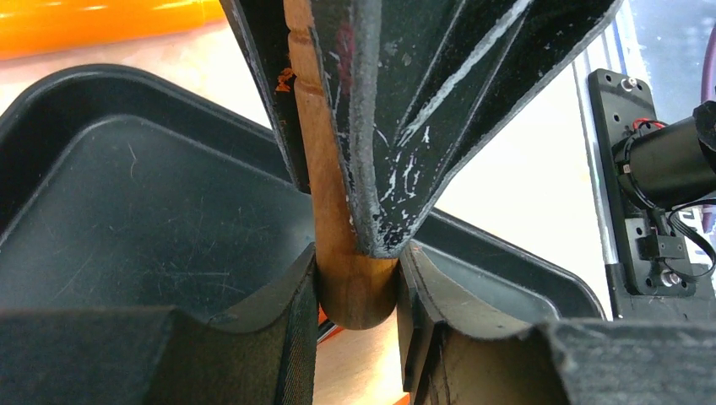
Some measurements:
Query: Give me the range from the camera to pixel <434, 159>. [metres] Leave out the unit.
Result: 0.088
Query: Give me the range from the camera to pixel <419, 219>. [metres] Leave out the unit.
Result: 0.099
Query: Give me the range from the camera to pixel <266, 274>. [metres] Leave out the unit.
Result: 0.192
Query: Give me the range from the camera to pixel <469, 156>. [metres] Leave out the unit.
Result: 0.092
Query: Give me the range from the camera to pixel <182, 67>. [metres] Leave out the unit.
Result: 0.205
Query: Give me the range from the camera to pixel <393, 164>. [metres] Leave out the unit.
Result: 0.081
